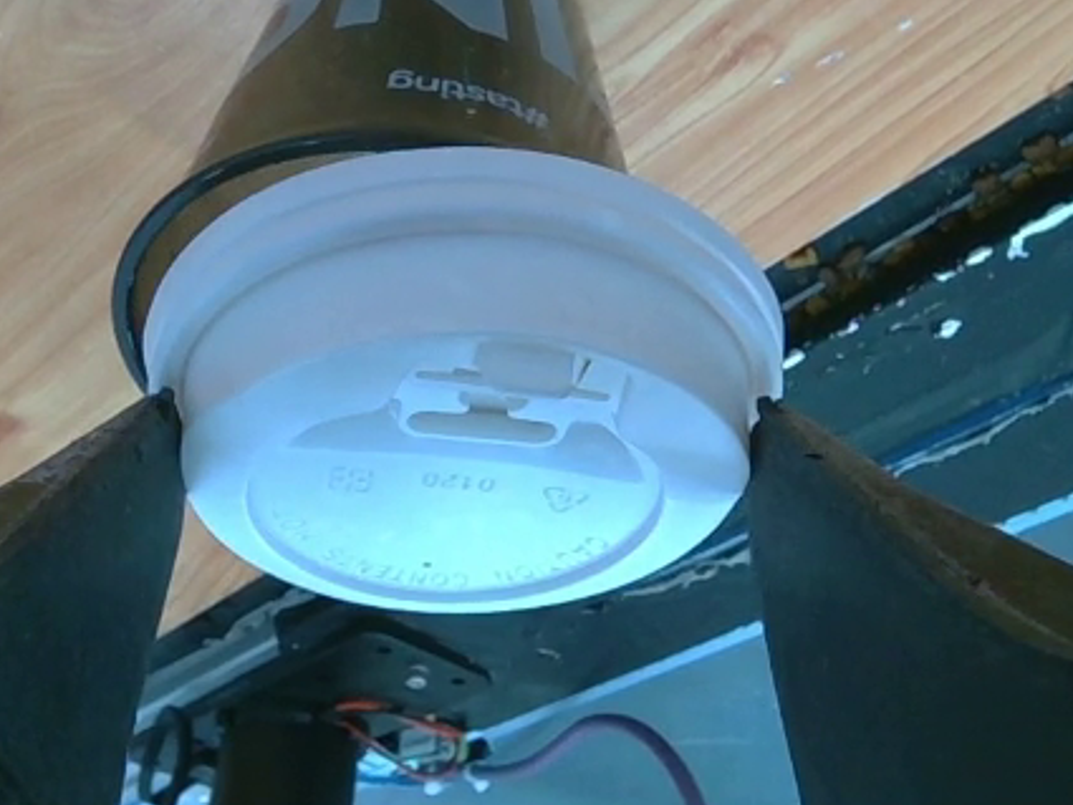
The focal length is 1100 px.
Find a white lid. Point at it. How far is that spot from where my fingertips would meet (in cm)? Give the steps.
Where the fingertips would meet: pixel (466, 416), depth ≈ 14.9 cm
White lid: pixel (468, 329), depth ≈ 11.8 cm
Forward = object depth − fingertip depth = 11.8 − 14.9 = -3.1 cm
Right of the fingertips ≈ 0.0 cm
Down from the fingertips ≈ -1.3 cm
Distance = √(forward² + right² + down²) = √((-3.1)² + 0.0² + (-1.3)²) = 3.4 cm
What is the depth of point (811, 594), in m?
0.116
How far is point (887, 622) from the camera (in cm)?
9.6
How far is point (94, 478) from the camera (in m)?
0.109
